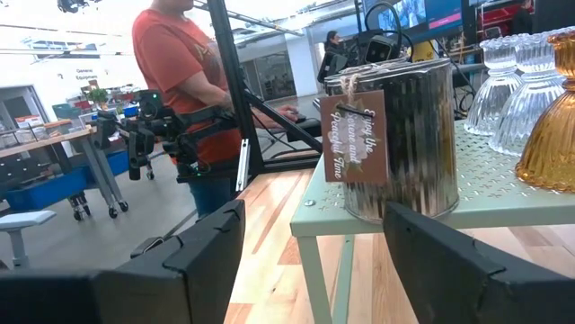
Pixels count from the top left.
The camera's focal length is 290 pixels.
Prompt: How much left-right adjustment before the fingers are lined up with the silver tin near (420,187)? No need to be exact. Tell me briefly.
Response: Measured left/right from the fingertips, the silver tin near (420,187) sits 7 cm to the right.

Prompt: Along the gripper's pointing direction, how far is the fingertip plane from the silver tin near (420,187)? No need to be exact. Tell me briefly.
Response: The approach depth from the fingertips to the silver tin near (420,187) is about 6 cm.

